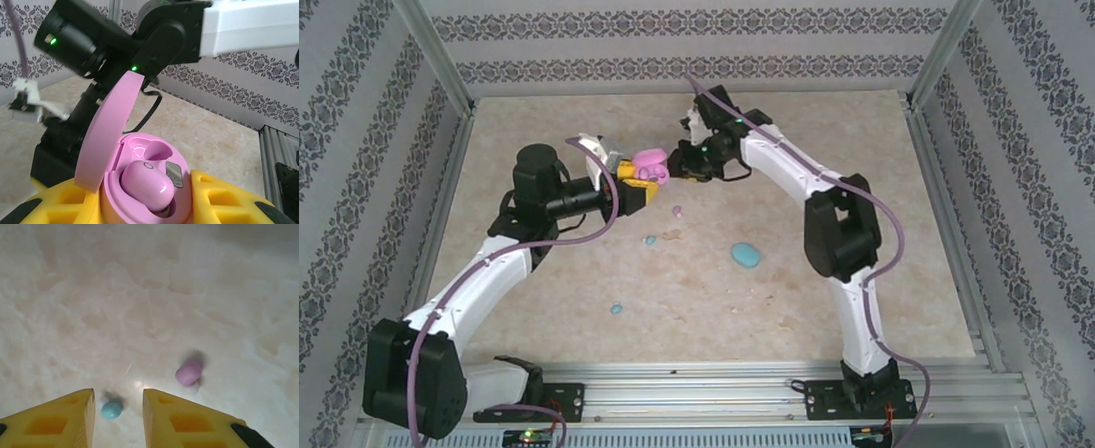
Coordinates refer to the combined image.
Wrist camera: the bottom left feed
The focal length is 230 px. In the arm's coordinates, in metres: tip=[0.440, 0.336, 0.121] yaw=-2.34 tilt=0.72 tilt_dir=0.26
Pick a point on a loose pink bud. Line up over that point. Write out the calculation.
Loose pink bud: pixel (189, 372)
Going straight down, the gripper lands at: (199, 347)
Error right in the picture ≈ -0.003 m
Error up in the picture ≈ -0.017 m
Picture right, in the arm's axes = (cos(yaw), sin(yaw)) = (cos(-2.34), sin(-2.34)) = (-0.696, -0.718)
Picture up, in the arm's axes = (-sin(yaw), cos(yaw)) = (0.718, -0.696)
Move = error right × picture right + error up × picture up = -0.003 × (-0.696, -0.718) + (-0.017) × (0.718, -0.696) = (-0.010, 0.014) m
Goal = tip + move = (0.440, 0.336) + (-0.010, 0.014) = (0.430, 0.350) m
Distance to move = √((-0.010)² + 0.014²) = 0.017 m
Already lined up (within 0.02 m)? 0.017 < 0.02, so yes
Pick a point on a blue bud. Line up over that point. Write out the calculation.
Blue bud: pixel (111, 408)
Going straight down, the gripper lands at: (199, 347)
Error right in the picture ≈ -0.080 m
Error up in the picture ≈ -0.070 m
Picture right, in the arm's axes = (cos(yaw), sin(yaw)) = (cos(-2.34), sin(-2.34)) = (-0.696, -0.718)
Picture up, in the arm's axes = (-sin(yaw), cos(yaw)) = (0.718, -0.696)
Move = error right × picture right + error up × picture up = -0.080 × (-0.696, -0.718) + (-0.070) × (0.718, -0.696) = (0.005, 0.106) m
Goal = tip + move = (0.440, 0.336) + (0.005, 0.106) = (0.445, 0.442) m
Distance to move = √(0.005² + 0.106²) = 0.106 m
Already lined up (within 0.02 m)? 0.106 ≥ 0.02, so no
